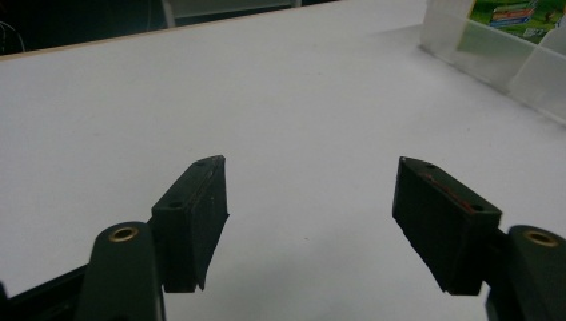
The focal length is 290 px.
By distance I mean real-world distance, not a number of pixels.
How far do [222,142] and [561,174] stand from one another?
10.45 inches

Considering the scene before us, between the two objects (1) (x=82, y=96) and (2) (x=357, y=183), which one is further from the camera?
(1) (x=82, y=96)

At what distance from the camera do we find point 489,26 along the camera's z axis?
12.04 inches

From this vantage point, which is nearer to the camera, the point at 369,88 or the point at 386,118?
the point at 386,118

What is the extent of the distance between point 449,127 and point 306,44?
0.200m

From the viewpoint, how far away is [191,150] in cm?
22.8

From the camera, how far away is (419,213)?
0.087 meters

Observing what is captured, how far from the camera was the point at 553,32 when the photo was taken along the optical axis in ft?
0.864

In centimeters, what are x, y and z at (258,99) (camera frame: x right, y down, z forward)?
(-2.4, -5.9, 27.9)

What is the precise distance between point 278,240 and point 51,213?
0.146 m

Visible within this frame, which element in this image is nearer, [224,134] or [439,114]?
[224,134]

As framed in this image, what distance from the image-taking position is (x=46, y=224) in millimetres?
178

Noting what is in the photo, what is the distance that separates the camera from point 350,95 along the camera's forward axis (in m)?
0.289

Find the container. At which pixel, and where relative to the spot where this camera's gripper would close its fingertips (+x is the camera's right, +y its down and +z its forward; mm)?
(507, 60), offset (212, -106, 170)

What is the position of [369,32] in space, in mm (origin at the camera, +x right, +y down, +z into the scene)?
(119, -177, 400)

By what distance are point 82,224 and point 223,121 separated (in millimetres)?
129

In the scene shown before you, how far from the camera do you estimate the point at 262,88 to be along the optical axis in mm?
292

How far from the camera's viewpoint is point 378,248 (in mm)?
174
